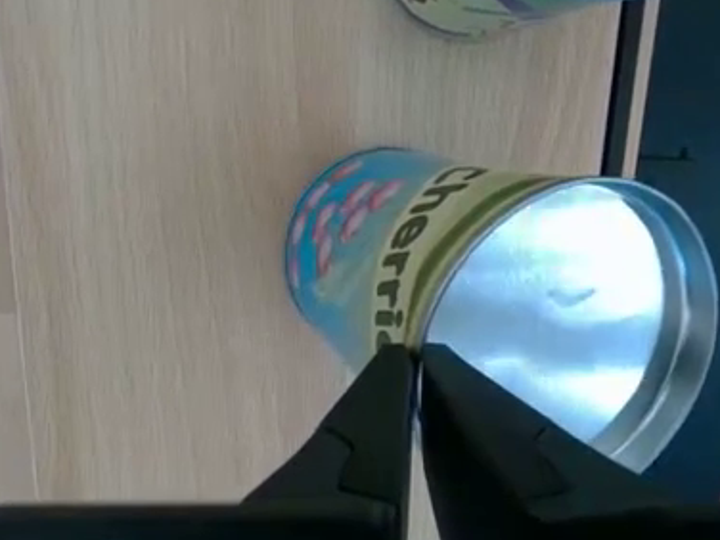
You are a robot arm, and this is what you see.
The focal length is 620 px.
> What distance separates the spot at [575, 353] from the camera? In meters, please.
0.13
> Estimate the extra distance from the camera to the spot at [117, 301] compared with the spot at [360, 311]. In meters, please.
0.07
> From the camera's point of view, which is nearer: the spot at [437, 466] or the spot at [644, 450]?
spot at [437, 466]
